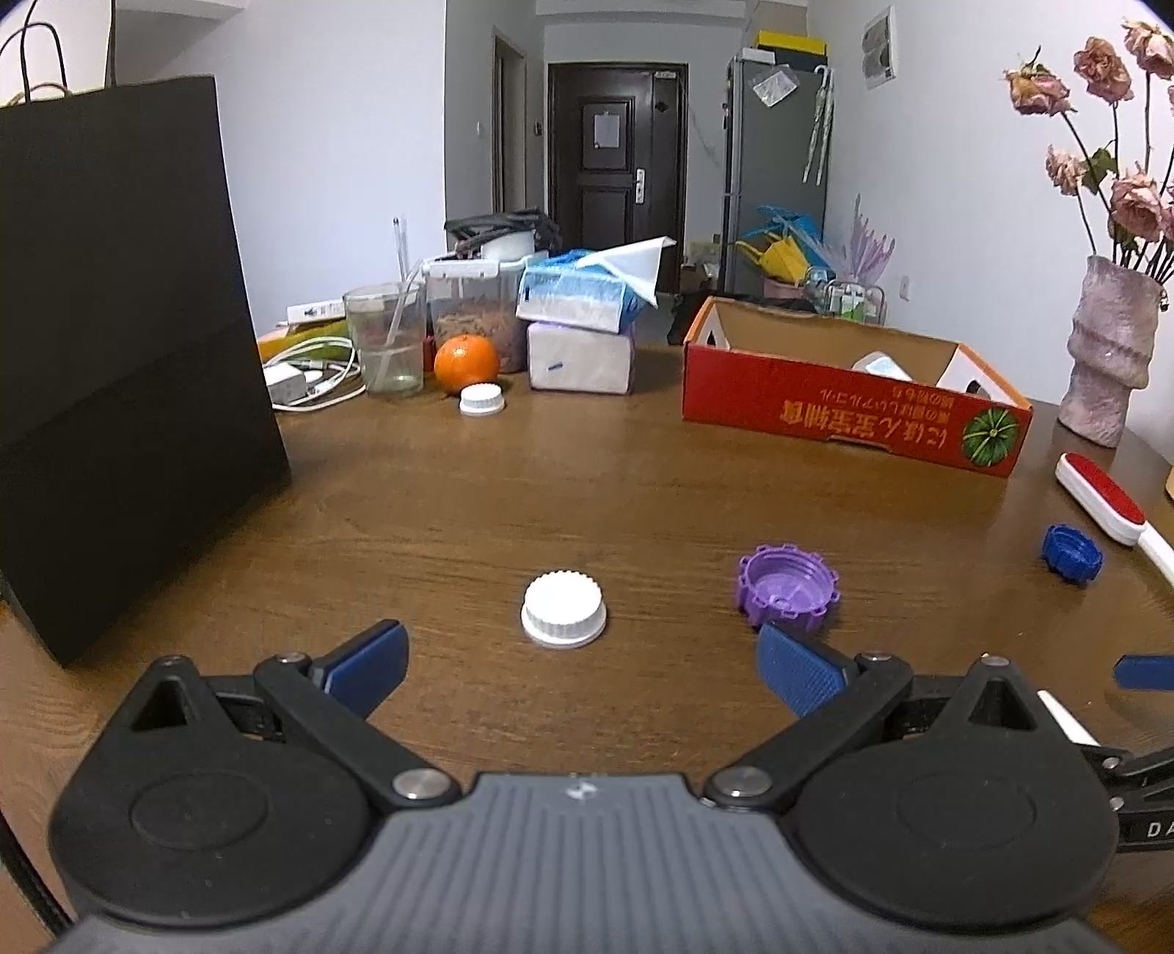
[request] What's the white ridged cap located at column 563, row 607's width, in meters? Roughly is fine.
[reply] 0.04 m
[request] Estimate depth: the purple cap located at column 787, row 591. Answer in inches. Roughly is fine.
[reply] 11 in
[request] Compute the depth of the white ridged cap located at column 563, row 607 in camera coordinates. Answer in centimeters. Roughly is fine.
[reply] 26 cm
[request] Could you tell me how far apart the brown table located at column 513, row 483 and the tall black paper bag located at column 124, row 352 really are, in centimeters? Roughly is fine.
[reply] 28 cm
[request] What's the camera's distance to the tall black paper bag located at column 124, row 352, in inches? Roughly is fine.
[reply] 9 in
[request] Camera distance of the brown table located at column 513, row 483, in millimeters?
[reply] 387 mm
